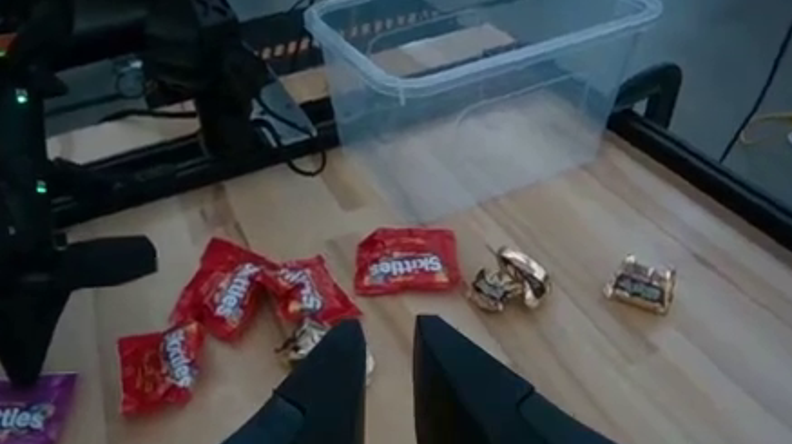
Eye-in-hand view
Input: Ignore everything else; how wide is the red packet at pixel <406, 256> (inches)? Roughly is fine.
Output: Roughly 3 in
Input: What's the 3D distance the red packet at pixel <406, 256> to the purple packet at pixel <4, 432> (inches)? Roughly is fine.
Output: Roughly 12 in
Input: Is the purple packet at pixel <4, 432> farther from the camera than the red packet at pixel <406, 256>, or is it the other way around?
Output: The red packet
